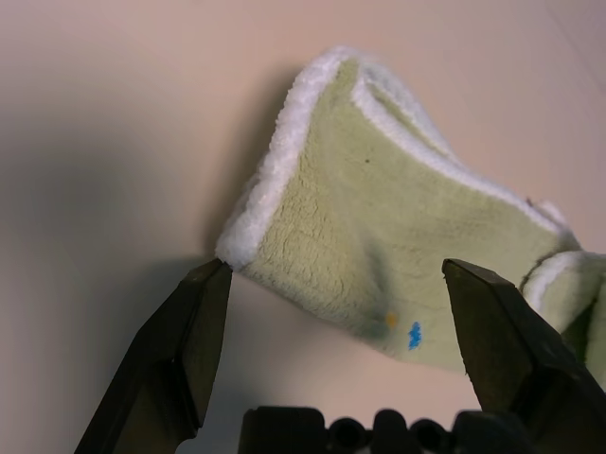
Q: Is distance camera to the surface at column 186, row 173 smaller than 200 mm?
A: yes
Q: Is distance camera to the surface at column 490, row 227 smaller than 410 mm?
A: yes
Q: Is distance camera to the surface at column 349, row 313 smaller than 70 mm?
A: no
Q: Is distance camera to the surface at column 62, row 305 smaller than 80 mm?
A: no
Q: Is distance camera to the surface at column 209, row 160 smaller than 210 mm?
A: yes
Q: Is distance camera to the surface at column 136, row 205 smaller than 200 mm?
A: yes
